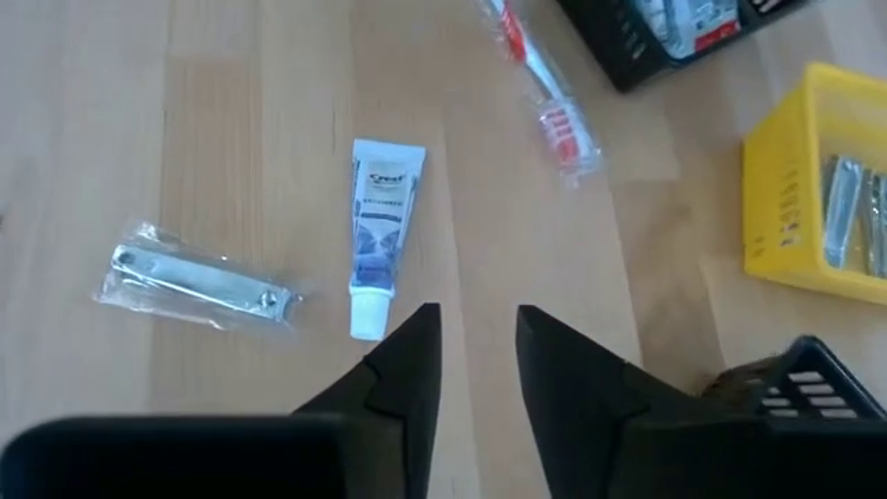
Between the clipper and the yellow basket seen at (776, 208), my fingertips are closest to the clipper.
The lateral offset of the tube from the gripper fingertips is four centimetres left.
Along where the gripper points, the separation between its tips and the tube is ten centimetres.
